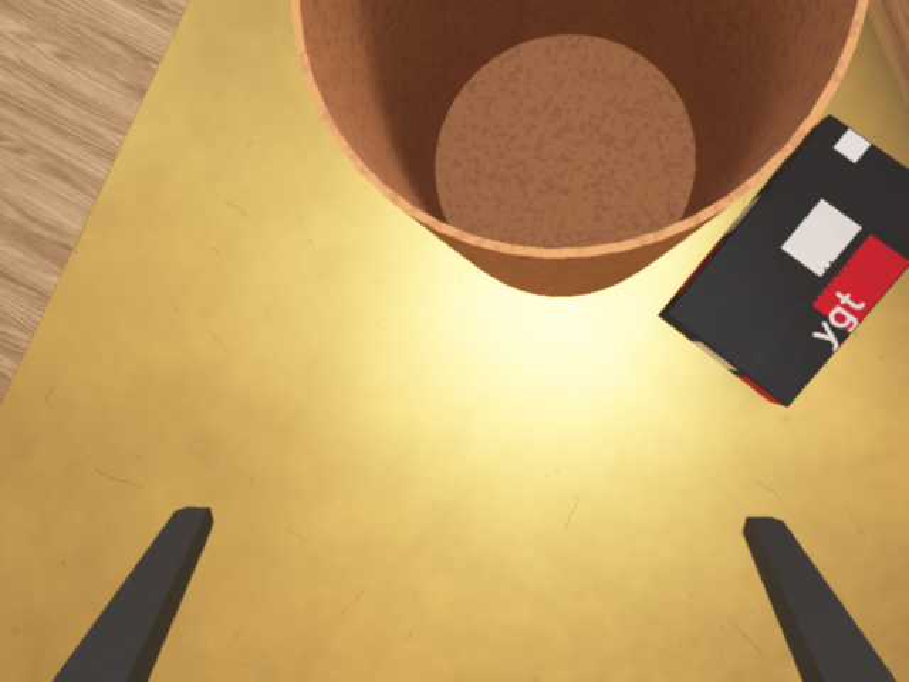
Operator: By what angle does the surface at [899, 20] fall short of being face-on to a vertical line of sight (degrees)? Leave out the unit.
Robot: 90
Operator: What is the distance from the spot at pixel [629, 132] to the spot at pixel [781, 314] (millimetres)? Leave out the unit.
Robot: 99
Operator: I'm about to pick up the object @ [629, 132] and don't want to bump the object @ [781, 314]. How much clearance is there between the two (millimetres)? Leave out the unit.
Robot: 15
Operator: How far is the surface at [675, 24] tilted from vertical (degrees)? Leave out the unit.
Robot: 1
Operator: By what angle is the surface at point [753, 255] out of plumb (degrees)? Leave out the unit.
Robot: 90
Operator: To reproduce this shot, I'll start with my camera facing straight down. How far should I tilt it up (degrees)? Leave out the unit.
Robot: 9
